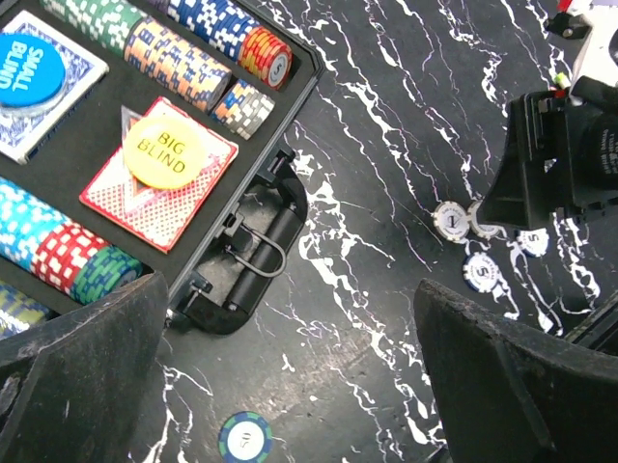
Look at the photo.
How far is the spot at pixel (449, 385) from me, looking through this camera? Its depth is about 4.6 in.
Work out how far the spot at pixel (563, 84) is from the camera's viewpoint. It's 20.0 in away.
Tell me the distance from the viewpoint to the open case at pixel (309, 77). I'd say 13.4 in.
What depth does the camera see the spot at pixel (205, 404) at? 12.1 in from the camera.
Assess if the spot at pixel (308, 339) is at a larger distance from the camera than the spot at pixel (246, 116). Yes.
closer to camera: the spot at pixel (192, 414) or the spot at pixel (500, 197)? Going with the spot at pixel (192, 414).
